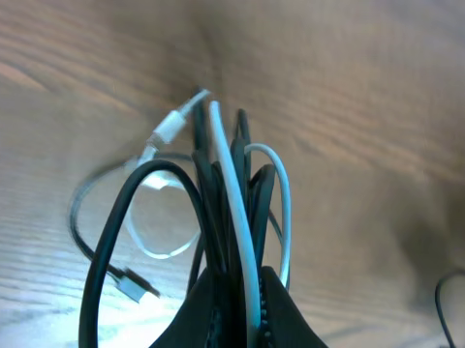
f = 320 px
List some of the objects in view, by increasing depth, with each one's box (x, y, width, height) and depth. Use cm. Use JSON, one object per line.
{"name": "black cable", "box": [68, 153, 123, 126], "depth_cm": 27.7}
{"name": "white cable", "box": [124, 89, 85, 171], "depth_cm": 30.1}
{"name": "black cable", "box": [193, 102, 17, 56], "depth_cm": 30.9}

